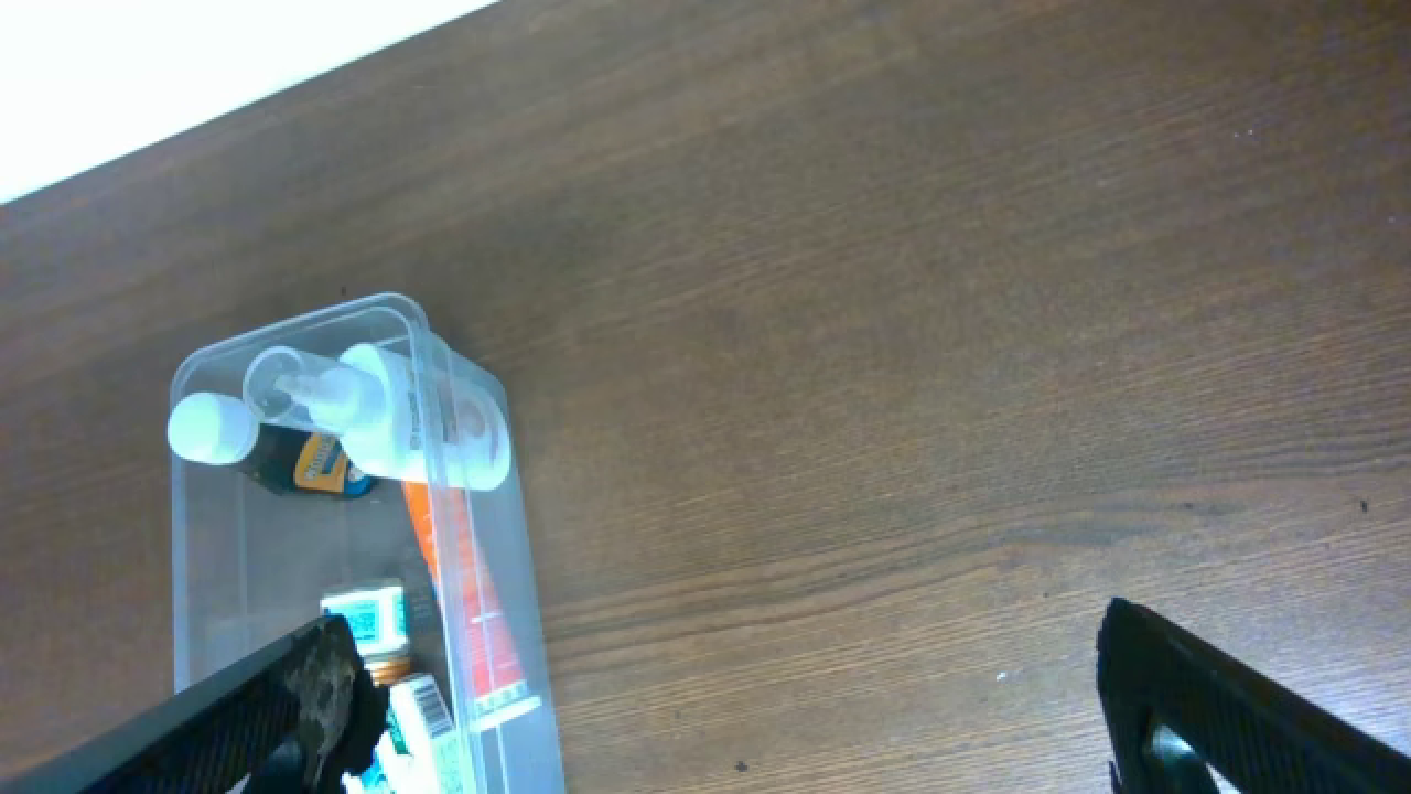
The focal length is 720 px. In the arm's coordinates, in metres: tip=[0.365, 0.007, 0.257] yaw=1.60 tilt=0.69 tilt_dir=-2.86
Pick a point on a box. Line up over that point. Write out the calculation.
Box: at (272, 550)
Spot straight below the gripper: (811, 592)
Offset right in the image ≈ -0.278 m
Offset up in the image ≈ 0.018 m
Image right, in the arm's axes = (cos(yaw), sin(yaw)) = (cos(1.60), sin(1.60)) = (-0.029, 1.000)
Image up, in the arm's axes = (-sin(yaw), cos(yaw)) = (-1.000, -0.029)
Move = offset right · image right + offset up · image up = -0.278 · (-0.029, 1.000) + 0.018 · (-1.000, -0.029) = (-0.010, -0.279) m
Goal = tip + move = (0.365, 0.007) + (-0.010, -0.279) = (0.355, -0.272) m
Length of the move = √((-0.010)² + (-0.279)²) = 0.279 m
Lined up before moving (within 0.02 m)? 0.279 ≥ 0.02, so no
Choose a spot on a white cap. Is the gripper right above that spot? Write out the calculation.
White cap: at (212, 426)
Spot straight below the gripper: (811, 592)
Offset right in the image ≈ -0.246 m
Offset up in the image ≈ 0.068 m
Image right, in the arm's axes = (cos(yaw), sin(yaw)) = (cos(1.60), sin(1.60)) = (-0.029, 1.000)
Image up, in the arm's axes = (-sin(yaw), cos(yaw)) = (-1.000, -0.029)
Move = offset right · image right + offset up · image up = -0.246 · (-0.029, 1.000) + 0.068 · (-1.000, -0.029) = (-0.061, -0.248) m
Goal = tip + move = (0.365, 0.007) + (-0.061, -0.248) = (0.304, -0.241) m
Length of the move = √((-0.061)² + (-0.248)²) = 0.255 m
Lined up (within 0.02 m)? 0.255 ≥ 0.02, so no
